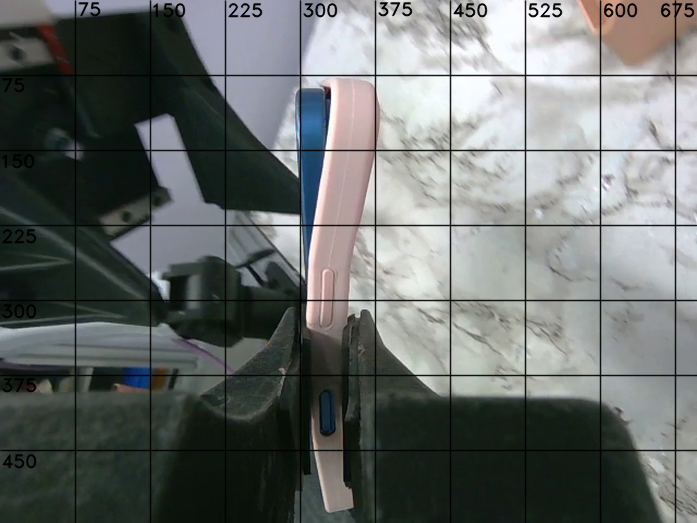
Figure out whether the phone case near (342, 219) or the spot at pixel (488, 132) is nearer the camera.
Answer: Comparing the spot at pixel (488, 132) with the phone case near (342, 219), the nearer to the camera is the phone case near (342, 219).
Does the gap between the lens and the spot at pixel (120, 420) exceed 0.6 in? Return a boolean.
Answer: True
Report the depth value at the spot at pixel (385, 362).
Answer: The spot at pixel (385, 362) sits 3.7 in from the camera.
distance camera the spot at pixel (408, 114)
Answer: The z-distance from the camera to the spot at pixel (408, 114) is 16.5 in.
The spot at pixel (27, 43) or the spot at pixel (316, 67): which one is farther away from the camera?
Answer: As for the spot at pixel (27, 43) and the spot at pixel (316, 67), the farther away is the spot at pixel (316, 67).
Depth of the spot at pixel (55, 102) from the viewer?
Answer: The depth at the spot at pixel (55, 102) is 7.5 in.
